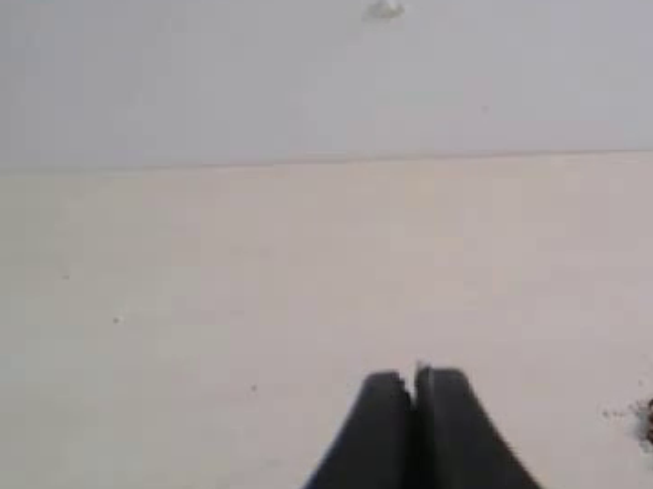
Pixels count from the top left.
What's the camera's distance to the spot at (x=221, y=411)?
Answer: 45.6 centimetres
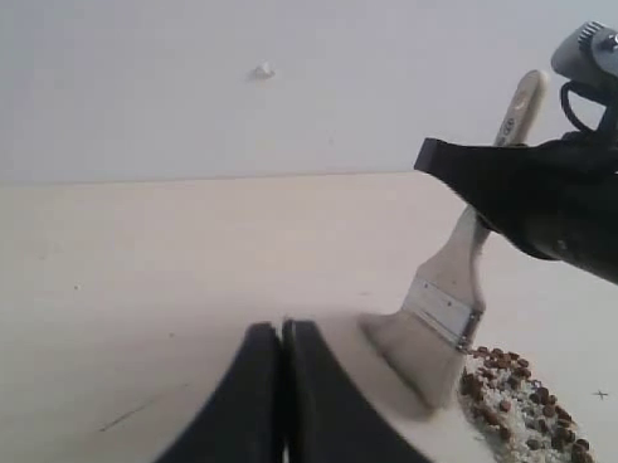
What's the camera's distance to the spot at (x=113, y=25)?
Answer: 61.0 centimetres
